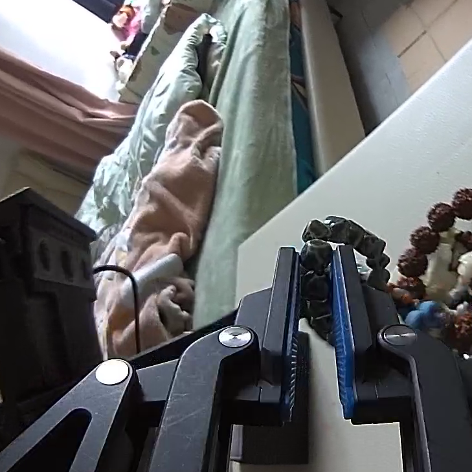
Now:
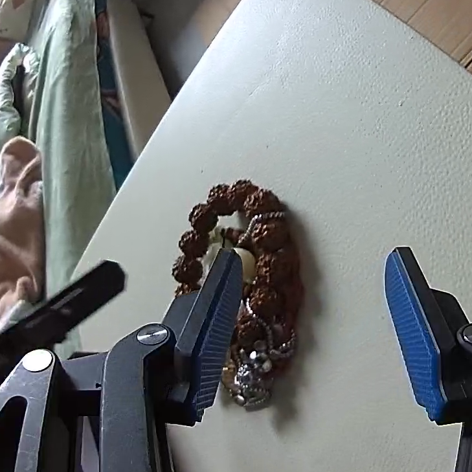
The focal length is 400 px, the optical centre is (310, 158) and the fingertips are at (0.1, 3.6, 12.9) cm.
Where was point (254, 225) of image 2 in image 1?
out of view
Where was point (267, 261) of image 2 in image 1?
out of view
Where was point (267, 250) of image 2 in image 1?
out of view
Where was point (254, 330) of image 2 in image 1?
out of view
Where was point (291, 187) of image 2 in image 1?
out of view
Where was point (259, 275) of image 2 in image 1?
out of view
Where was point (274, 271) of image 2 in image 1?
out of view
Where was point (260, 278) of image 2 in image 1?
out of view
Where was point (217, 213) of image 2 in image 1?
[457, 215]
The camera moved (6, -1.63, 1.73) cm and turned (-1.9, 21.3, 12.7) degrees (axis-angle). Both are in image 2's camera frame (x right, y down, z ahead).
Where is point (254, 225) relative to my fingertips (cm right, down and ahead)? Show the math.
Match in image 1: out of view, so can't triangulate
Depth ≈ 20.3 cm
Right of the camera = (x - centre x) × depth / focal length = (254 - 310) × 20.3 / 400 = -2.8 cm
Down from the camera = (y - centre y) × depth / focal length = (225 - 158) × 20.3 / 400 = 3.4 cm
Offset = (right, down, depth) - fingertips = (-2.8, 3.4, 20.3) - (0.1, 3.6, 12.9) = (-2.9, -0.2, 7.4) cm
If I closed now, would that point be between the fingertips? no
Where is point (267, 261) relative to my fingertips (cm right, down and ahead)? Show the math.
Match in image 1: out of view, so can't triangulate
Depth ≈ 19.1 cm
Right of the camera ≈ -2.1 cm
Down from the camera ≈ 5.1 cm
Offset = (right, down, depth) - fingertips = (-2.1, 5.1, 19.1) - (0.1, 3.6, 12.9) = (-2.2, 1.5, 6.2) cm
If I closed now, would that point be between the fingertips? no
